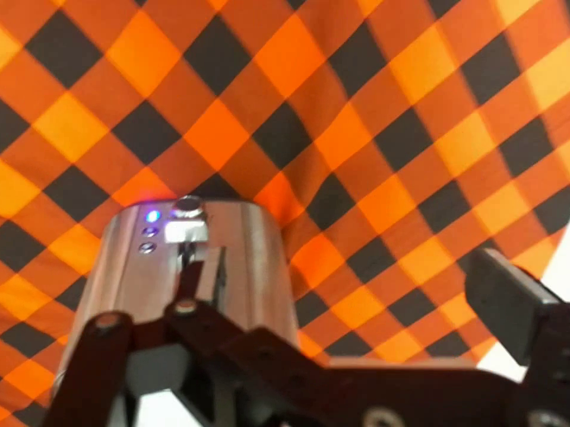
Please tell me whether the point at [373, 359] or the point at [133, 114] is farther from the camera.
A. the point at [373, 359]
B. the point at [133, 114]
A. the point at [373, 359]
Find the depth of the point at [240, 169].
A. 36.0 centimetres
B. 58.8 centimetres
A. 36.0 centimetres
Which sits further from the lens, the point at [222, 245] or the point at [382, 158]?
A. the point at [222, 245]
B. the point at [382, 158]
B. the point at [382, 158]
Tell me how far into the scene the point at [146, 189] sits, measured from the camera.
A. 25.2 centimetres
B. 36.0 centimetres
B. 36.0 centimetres
Along the viewing direction, how far away is the point at [287, 69]?
A. 67.1 centimetres
B. 15.8 centimetres
C. 138.2 centimetres
D. 32.6 centimetres
D. 32.6 centimetres
How far apart, point to point, are the point at [222, 245] and the point at [373, 359]?
A. 47.1 centimetres
B. 27.2 centimetres
C. 15.7 centimetres
B. 27.2 centimetres
